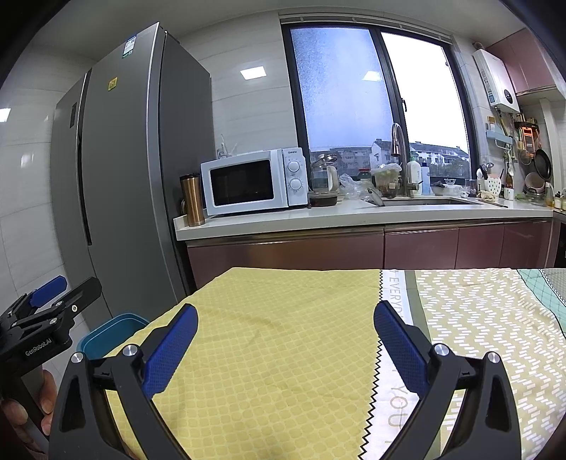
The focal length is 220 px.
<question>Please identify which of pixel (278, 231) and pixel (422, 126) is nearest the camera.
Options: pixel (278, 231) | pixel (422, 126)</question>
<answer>pixel (278, 231)</answer>
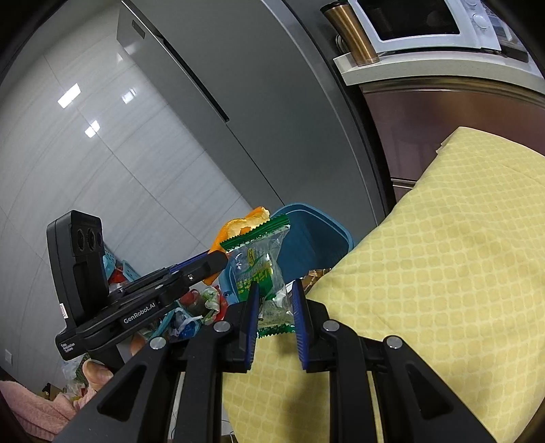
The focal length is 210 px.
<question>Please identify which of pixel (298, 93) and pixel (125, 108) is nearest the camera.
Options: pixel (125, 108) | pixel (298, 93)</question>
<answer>pixel (298, 93)</answer>
